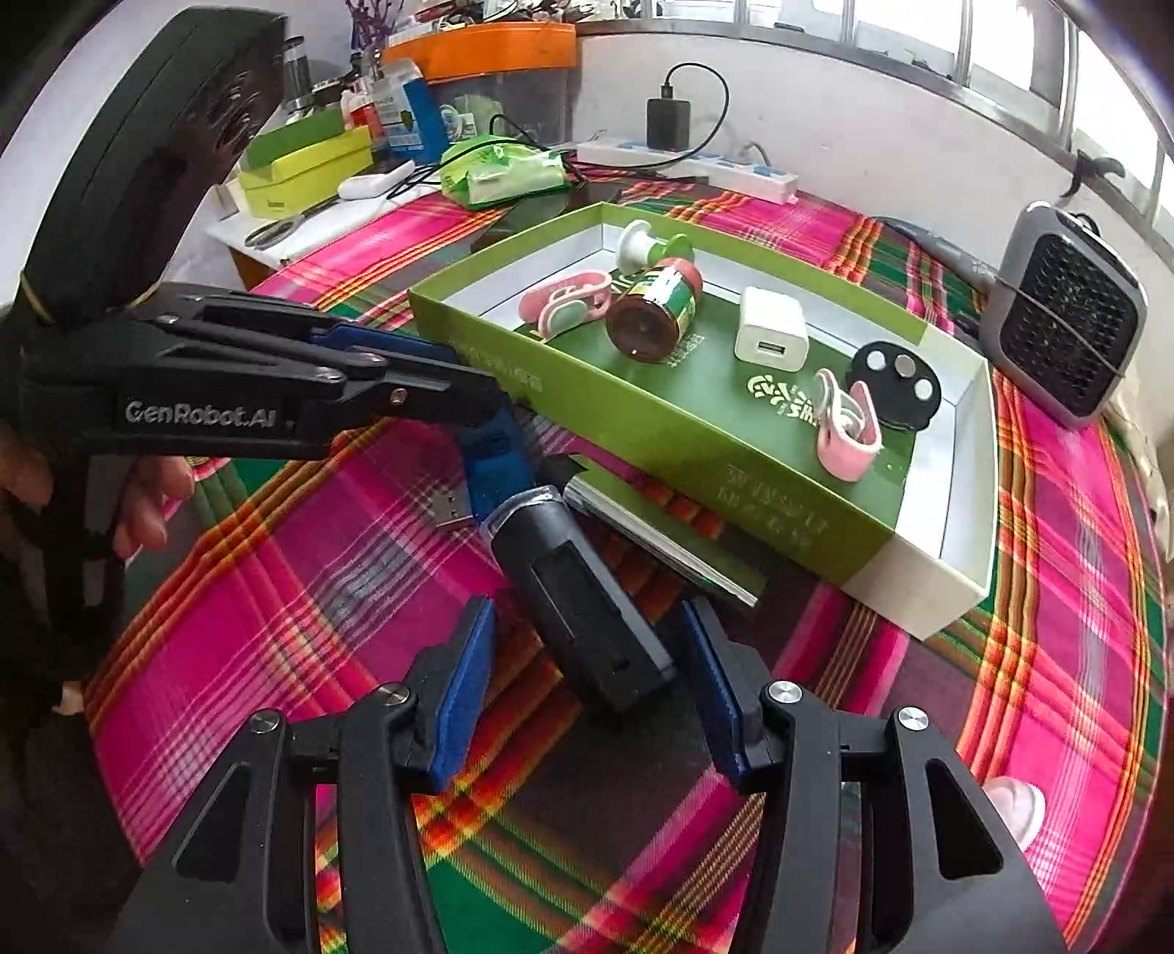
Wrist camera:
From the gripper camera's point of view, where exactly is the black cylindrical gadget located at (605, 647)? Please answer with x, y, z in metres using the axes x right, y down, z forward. (0.005, 0.037, 0.103)
